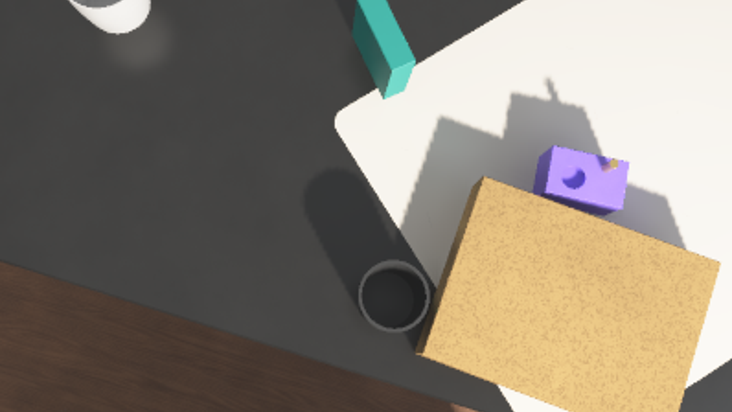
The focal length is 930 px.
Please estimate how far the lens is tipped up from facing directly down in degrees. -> 9°.
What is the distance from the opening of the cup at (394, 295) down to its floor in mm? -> 72 millimetres.
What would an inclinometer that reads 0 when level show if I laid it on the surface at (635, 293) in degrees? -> 0°.
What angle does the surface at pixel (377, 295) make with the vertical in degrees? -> 90°.
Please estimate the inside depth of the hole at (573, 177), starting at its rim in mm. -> 9 millimetres.
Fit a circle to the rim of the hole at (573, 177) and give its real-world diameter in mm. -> 20 millimetres.
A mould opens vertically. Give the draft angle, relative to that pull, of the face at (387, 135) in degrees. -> 90°.
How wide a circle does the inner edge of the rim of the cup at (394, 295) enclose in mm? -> 50 millimetres.
